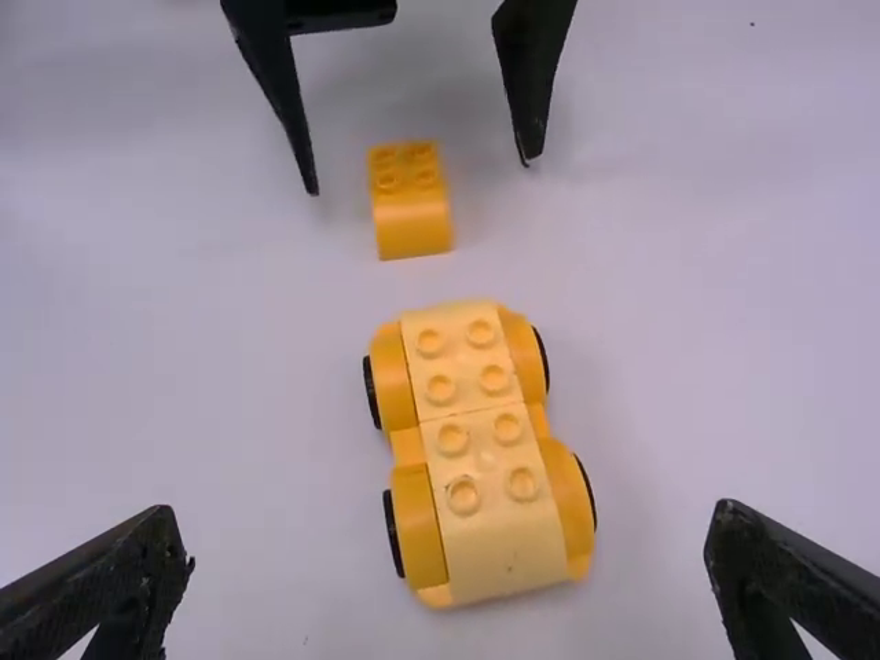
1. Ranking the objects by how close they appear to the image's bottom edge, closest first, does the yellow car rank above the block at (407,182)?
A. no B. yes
B
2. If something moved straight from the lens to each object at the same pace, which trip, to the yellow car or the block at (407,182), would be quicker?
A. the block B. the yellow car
B
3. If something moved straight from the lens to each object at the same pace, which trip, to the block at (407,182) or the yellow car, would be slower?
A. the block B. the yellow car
A
